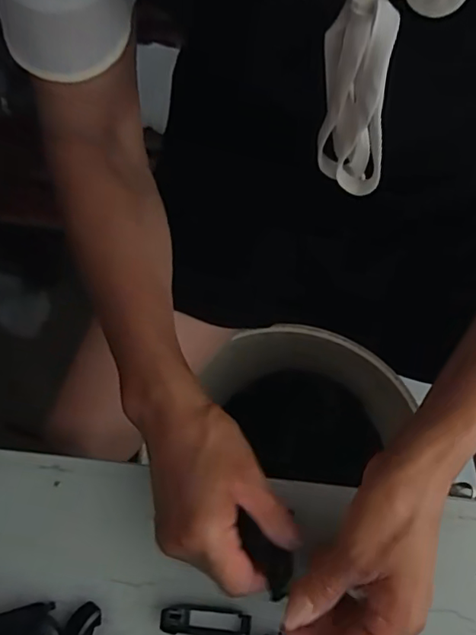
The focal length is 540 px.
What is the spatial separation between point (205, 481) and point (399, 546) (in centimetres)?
10.6

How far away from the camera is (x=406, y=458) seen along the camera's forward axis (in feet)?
0.868

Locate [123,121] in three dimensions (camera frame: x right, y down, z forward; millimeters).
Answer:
(-73, -125, 398)

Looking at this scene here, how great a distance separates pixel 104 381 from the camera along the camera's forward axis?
486 millimetres

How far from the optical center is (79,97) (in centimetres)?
37.0

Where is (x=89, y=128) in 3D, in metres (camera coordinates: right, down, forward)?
(-0.090, -0.113, 0.375)

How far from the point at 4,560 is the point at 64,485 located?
6.0cm

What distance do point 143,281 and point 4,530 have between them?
7.34 inches

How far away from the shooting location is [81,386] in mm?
487

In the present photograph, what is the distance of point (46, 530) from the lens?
1.155ft

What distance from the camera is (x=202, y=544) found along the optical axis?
263 millimetres

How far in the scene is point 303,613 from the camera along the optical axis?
25.9 centimetres

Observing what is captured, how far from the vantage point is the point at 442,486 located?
0.848ft

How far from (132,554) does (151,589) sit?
0.085 feet

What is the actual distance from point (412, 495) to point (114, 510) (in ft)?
0.661

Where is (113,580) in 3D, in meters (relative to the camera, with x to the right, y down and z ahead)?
(-0.081, 0.173, 0.339)

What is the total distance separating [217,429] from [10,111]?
0.550 meters

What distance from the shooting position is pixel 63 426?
47.1 cm
